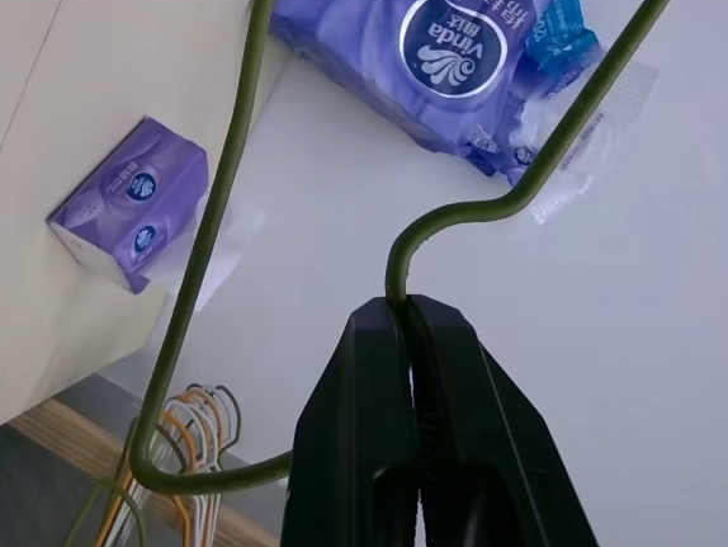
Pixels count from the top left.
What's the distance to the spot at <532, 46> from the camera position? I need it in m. 0.594 metres.
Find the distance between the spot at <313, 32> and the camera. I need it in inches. 18.7 inches.
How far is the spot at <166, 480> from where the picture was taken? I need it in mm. 109 millimetres.
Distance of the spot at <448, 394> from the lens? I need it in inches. 2.7 inches.
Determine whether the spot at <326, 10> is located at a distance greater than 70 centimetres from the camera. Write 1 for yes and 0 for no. 0
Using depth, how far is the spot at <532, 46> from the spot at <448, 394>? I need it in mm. 627 millimetres.
